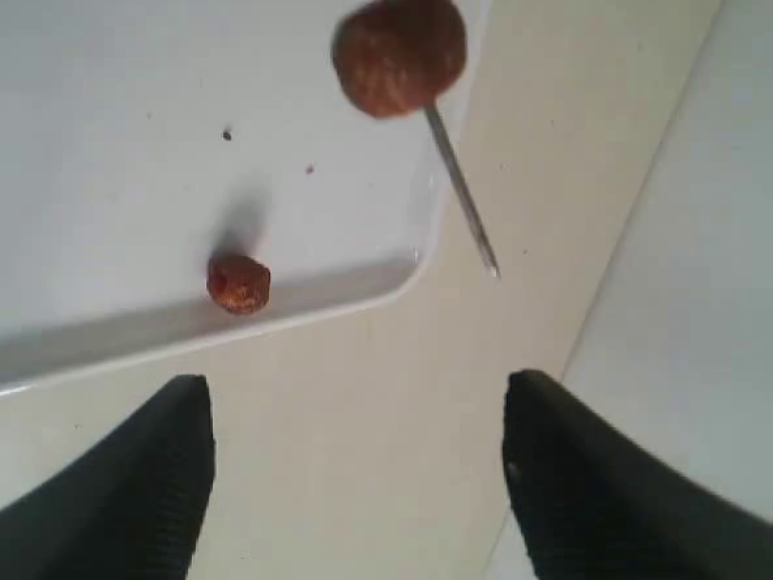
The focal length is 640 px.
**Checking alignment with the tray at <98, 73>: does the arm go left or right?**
left

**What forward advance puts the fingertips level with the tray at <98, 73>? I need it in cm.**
11.5

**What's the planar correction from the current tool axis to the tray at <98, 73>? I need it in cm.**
8.2 to the left; 5.1 up

